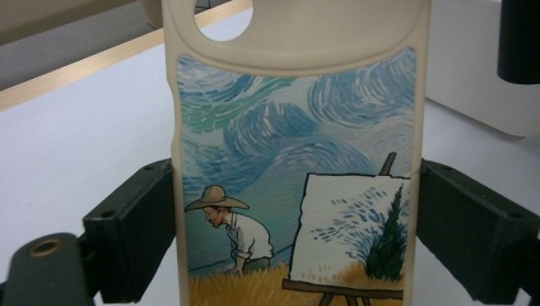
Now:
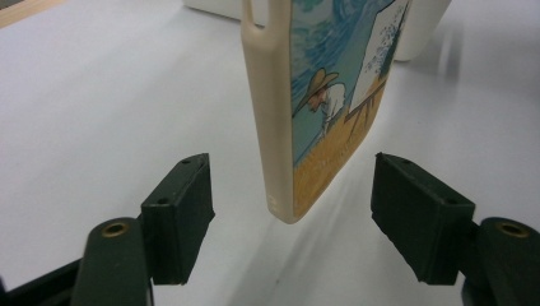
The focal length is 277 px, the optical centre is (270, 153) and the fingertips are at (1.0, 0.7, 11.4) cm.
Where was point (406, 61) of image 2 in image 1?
[516, 137]
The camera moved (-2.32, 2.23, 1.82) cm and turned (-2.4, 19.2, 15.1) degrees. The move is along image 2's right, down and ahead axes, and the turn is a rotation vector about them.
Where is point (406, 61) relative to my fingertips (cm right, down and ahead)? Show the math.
In image 1: (516, 137)
Lens distortion: small
With the camera's turn undone = (516, 137) rotated by (2.4, -19.2, -15.1) degrees = (375, 88)
Parallax in x = 375 - 406 = -31 px
Pixels from centre = 375 - 270 = 105 px
Depth = (focal length * move right - pixels from centre * move ahead) / parallax = (277 * (-2.32) - 105 * 1.82) / (-31) = (-642.64 - 191.1) / (-31) = -833.74 / (-31) = 26.9 cm
Right of the camera: about 13.4 cm
Down from the camera: about -8.9 cm
From the fingertips = (right, down, depth) - fingertips = (13.4, -8.9, 26.9) - (1.0, 0.7, 11.4) = (12.4, -9.6, 15.5) cm
If I closed now, would that point be between the fingertips? no
